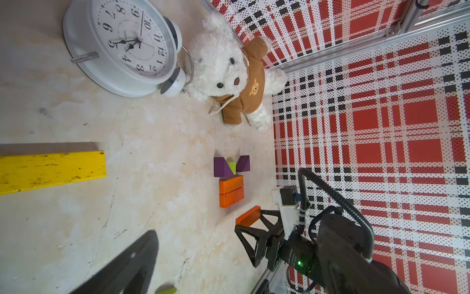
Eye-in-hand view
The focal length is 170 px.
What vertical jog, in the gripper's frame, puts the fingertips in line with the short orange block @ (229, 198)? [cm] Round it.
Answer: down: 19
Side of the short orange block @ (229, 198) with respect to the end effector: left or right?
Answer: left
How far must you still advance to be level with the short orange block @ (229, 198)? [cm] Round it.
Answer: 24
